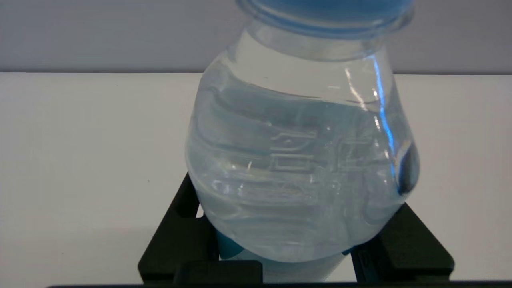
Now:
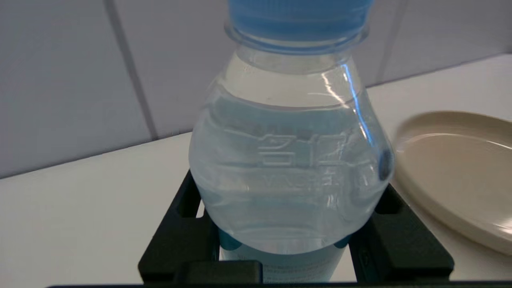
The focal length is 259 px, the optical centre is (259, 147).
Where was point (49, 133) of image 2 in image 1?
[186, 30]
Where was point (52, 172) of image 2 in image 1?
[176, 76]
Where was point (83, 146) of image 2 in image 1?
[212, 55]
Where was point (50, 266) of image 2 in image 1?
[174, 172]
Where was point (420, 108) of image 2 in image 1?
out of view
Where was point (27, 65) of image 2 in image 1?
out of view
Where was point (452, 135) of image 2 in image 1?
out of view
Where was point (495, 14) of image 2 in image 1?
out of view
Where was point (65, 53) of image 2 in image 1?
out of view
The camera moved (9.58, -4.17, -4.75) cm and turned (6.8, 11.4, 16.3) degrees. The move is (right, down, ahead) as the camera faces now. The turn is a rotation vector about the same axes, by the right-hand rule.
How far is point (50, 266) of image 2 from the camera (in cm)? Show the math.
In image 1: (174, 172)
Lens distortion: small
Corrected for the turn = (174, 172) rotated by (-6.8, -11.4, -16.3) degrees = (126, 241)
Shift in x = 126 - 50 = 76 px
Pixels from centre = 126 - 259 = -133 px
Depth = (focal length · move right - pixels from centre · move ahead) / shift = (259 · 9.58 - (-133) · (-4.75)) / 76 = (2481.22 - 631.75) / 76 = 1849.47 / 76 = 24.3 cm
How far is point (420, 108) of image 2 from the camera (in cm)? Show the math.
In image 1: out of view, so can't triangulate
Estimated depth ≈ 44.4 cm
